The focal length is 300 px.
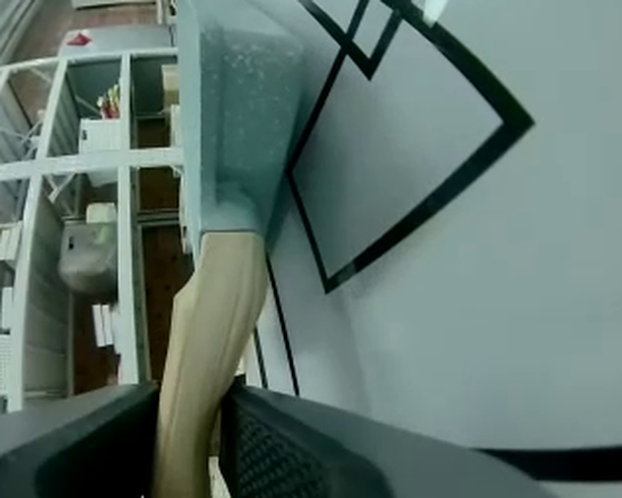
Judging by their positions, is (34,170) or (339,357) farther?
(34,170)

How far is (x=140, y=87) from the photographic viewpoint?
1.689 meters

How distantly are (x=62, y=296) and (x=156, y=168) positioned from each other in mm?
1091

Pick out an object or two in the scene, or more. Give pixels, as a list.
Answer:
- pan (233, 99)
- handle (197, 374)

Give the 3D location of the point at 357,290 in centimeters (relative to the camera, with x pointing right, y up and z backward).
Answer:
(1.7, -1.5, -11.1)

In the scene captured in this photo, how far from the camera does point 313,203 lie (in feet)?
0.440

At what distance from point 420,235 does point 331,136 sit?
5.3cm

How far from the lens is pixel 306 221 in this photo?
0.475 feet

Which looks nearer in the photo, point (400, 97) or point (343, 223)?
point (400, 97)

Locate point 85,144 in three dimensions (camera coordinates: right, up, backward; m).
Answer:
(-1.032, 0.515, -1.080)

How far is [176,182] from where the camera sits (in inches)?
71.18

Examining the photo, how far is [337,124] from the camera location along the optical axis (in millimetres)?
110

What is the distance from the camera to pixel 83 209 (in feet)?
4.887

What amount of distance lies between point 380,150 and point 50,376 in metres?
1.459

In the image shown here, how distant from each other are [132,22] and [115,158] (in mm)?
2907

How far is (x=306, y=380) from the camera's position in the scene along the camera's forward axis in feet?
0.503

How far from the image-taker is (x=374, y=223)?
10.0cm

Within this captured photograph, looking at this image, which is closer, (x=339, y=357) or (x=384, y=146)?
(x=384, y=146)
